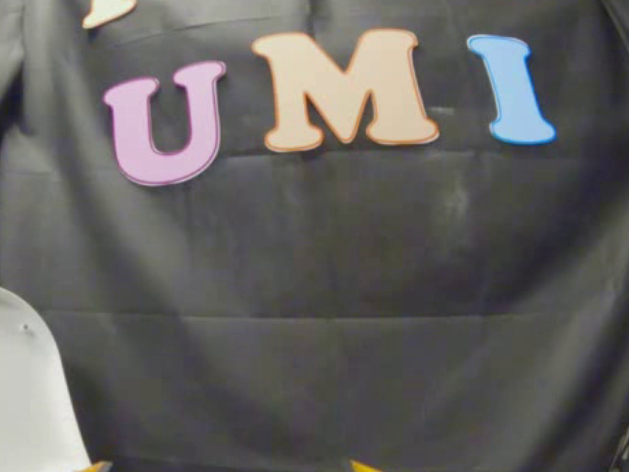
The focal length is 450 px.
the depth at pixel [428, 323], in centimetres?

Approximately 84.0 cm.

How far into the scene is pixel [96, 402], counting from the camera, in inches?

Somewhere near 33.9 in.

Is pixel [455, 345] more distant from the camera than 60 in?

No.

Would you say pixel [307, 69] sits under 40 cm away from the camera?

No.

